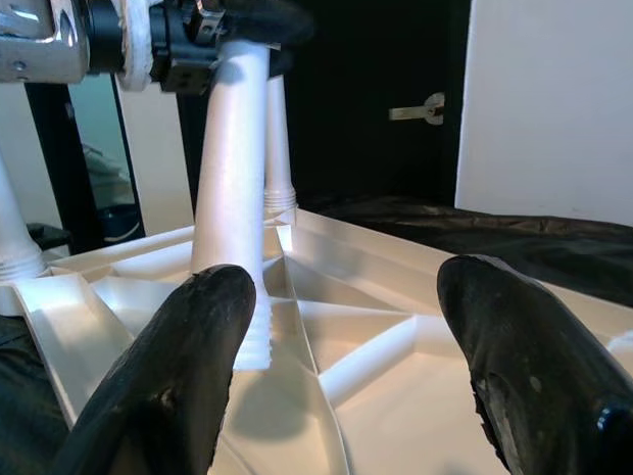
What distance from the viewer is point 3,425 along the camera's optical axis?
10.71 inches

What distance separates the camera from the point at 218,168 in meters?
0.236

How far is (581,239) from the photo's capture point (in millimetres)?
530

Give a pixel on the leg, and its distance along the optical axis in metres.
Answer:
[229,188], 0.234 metres

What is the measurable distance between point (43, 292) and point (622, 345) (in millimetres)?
485

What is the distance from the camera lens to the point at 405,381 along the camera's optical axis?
0.901 ft

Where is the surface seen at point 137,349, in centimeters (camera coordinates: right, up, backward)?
(-2.9, -1.8, -6.6)

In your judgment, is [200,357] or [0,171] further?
[0,171]

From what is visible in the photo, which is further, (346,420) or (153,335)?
(346,420)

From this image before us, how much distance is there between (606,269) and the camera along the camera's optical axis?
0.442 metres

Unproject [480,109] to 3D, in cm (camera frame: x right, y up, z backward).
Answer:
(29.8, 23.2, -74.3)

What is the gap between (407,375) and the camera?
281mm

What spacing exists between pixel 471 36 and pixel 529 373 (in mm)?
795

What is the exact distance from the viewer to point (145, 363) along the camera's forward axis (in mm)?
63

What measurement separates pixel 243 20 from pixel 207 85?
44mm

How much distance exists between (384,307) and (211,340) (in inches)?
11.62

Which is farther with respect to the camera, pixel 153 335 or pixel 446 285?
pixel 446 285

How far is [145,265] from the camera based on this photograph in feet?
1.499
